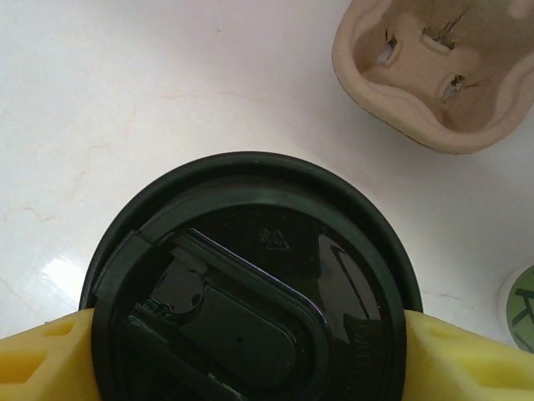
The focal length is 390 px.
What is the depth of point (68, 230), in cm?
25.9
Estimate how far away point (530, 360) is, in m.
0.070
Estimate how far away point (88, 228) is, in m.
0.258
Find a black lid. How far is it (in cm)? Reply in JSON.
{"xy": [246, 280], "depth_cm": 8.4}
